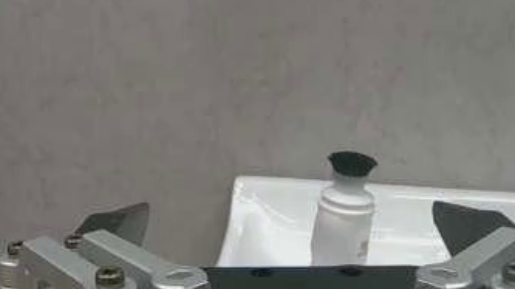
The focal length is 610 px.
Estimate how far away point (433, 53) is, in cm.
59.0
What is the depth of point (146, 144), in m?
0.621
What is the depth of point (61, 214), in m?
0.638
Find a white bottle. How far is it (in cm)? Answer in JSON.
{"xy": [345, 206], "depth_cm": 40.3}
